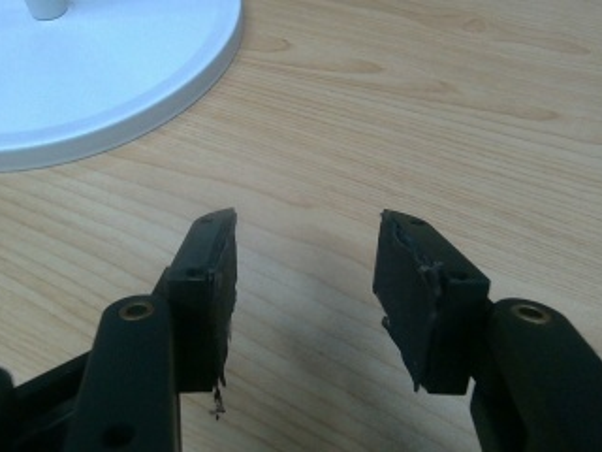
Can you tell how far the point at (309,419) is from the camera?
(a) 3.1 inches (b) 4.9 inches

(b)

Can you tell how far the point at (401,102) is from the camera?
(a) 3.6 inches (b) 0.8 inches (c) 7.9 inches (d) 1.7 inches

(c)

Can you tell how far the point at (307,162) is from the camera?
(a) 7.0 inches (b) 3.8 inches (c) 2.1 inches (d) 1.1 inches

(a)

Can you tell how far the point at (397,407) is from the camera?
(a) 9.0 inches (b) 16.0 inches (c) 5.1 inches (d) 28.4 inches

(c)

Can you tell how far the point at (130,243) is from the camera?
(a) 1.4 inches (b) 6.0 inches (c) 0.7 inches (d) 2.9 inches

(b)

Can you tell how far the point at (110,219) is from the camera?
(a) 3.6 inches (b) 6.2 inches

(b)

